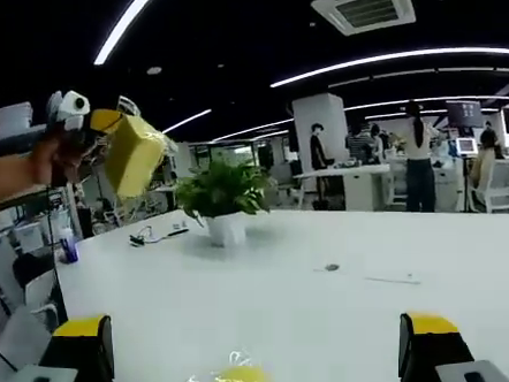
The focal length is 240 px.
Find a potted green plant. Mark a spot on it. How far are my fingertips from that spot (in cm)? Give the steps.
Where the fingertips would meet: pixel (276, 311), depth ≈ 12.8 cm
Potted green plant: pixel (222, 192), depth ≈ 84.5 cm
Forward = object depth − fingertip depth = 84.5 − 12.8 = 71.7 cm
Right of the fingertips ≈ -12.8 cm
Down from the fingertips ≈ -12.3 cm
Total distance = √(forward² + right² + down²) = √(71.7² + (-12.8)² + (-12.3)²) = 73.9 cm
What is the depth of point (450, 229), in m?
0.641
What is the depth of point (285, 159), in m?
5.781
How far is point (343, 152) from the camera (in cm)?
489.3
